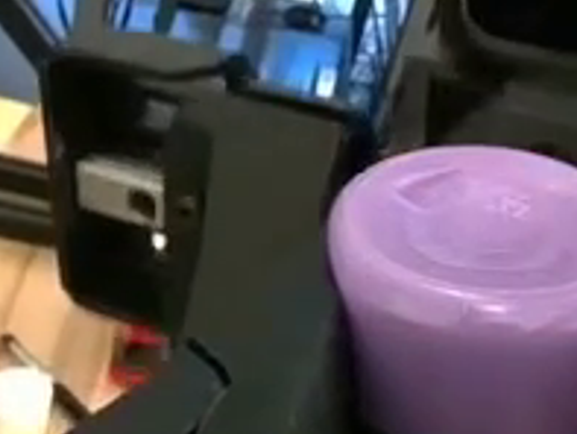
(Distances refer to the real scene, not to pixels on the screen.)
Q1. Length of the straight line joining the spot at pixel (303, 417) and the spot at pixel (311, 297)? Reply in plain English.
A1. My estimate is 1.7 cm.

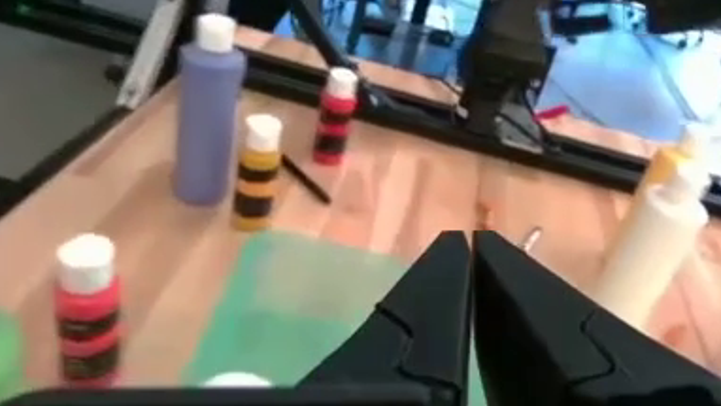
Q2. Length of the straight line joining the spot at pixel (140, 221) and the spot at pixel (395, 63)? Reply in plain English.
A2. My estimate is 245.9 cm.

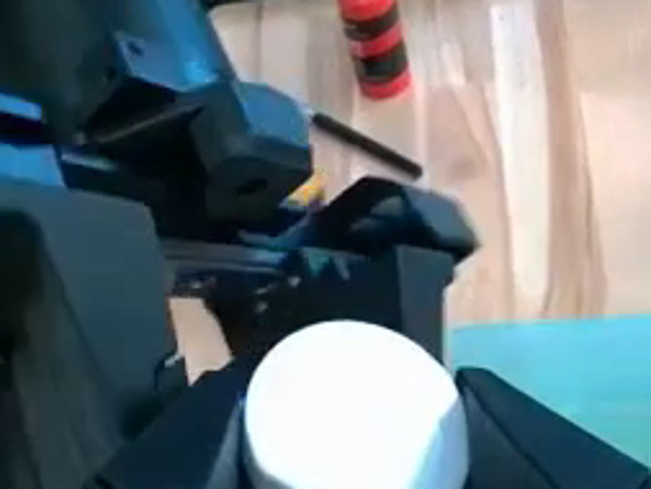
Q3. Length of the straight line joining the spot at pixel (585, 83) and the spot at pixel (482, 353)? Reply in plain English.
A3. My estimate is 22.0 cm.

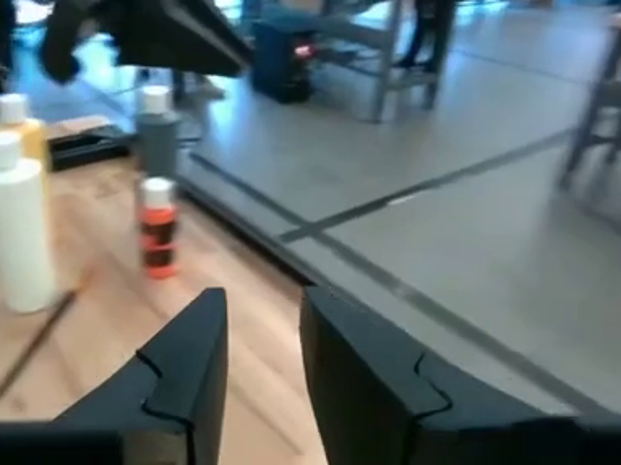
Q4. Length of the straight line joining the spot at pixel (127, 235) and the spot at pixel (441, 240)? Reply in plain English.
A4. My estimate is 191.0 cm.

